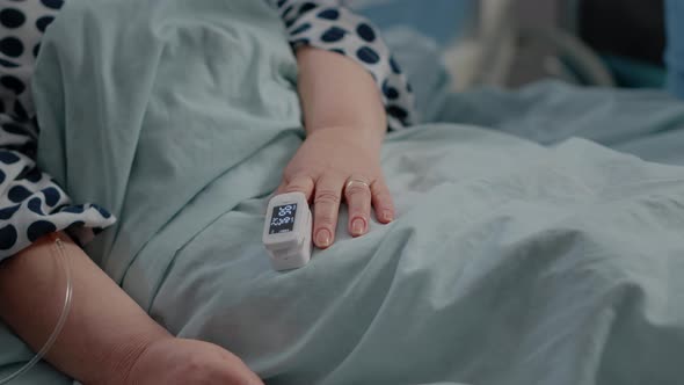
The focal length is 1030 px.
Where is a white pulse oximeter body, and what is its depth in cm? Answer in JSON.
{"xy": [288, 231], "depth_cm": 77.7}
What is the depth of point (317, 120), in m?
0.946
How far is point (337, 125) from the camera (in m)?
0.936
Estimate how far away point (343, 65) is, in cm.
99.4
